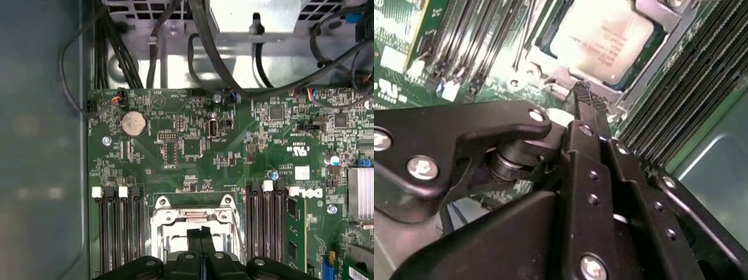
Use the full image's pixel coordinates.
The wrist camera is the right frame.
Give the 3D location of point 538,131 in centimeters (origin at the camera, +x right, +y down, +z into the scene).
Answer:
(-0.7, -0.3, 10.9)

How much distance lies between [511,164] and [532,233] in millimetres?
37

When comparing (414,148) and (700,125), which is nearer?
(414,148)

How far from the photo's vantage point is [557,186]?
96 millimetres

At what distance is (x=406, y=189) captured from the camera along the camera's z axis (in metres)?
0.07

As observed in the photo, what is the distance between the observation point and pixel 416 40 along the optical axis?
0.15 meters

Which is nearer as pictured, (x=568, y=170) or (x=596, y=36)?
(x=568, y=170)

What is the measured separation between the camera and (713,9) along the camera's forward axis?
0.558ft

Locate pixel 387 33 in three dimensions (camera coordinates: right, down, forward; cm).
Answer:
(-9.5, -5.8, 17.9)

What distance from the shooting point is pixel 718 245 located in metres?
0.10

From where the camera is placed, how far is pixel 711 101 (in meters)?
0.20

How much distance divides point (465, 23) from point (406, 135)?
114 millimetres

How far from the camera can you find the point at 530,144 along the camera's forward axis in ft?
0.35

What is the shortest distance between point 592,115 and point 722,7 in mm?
94

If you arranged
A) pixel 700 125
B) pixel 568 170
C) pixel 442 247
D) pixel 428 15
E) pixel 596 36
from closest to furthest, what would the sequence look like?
pixel 442 247 < pixel 568 170 < pixel 428 15 < pixel 596 36 < pixel 700 125

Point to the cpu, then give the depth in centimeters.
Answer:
(604, 36), 17.1 centimeters

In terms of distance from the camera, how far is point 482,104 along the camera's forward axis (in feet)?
0.34

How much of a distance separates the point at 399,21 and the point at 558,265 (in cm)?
16.6
